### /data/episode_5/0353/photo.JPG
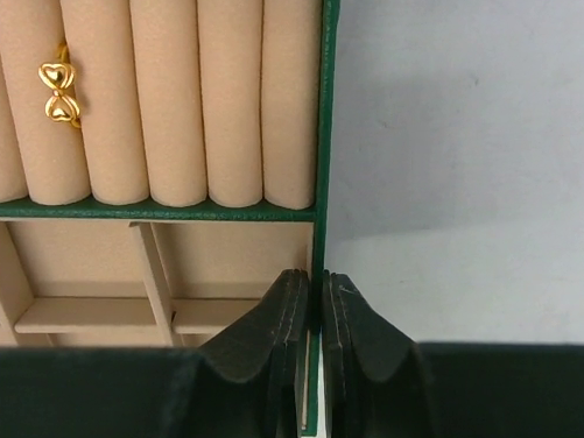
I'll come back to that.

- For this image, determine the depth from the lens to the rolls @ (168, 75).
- 117 millimeters
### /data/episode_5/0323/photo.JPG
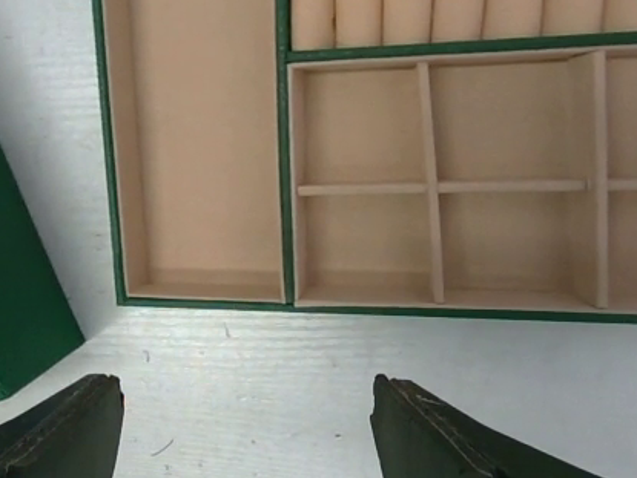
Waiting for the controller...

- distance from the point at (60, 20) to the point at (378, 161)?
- 133 millimeters
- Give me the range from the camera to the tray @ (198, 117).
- 226 millimeters
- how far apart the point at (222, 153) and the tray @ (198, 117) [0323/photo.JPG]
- 16 millimeters
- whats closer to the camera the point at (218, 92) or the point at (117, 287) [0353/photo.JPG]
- the point at (218, 92)
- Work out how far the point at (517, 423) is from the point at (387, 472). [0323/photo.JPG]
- 127 millimeters
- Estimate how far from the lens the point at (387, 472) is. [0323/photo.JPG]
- 129 millimeters
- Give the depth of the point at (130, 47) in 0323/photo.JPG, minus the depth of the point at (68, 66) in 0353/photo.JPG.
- 105 millimeters
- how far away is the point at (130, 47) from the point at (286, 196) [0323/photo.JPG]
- 82 millimeters
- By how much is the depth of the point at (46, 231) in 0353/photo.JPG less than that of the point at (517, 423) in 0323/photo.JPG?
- 80 millimeters
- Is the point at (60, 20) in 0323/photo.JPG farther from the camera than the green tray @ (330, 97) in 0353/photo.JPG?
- yes
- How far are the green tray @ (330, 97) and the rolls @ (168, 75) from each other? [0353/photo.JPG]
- 42 millimeters
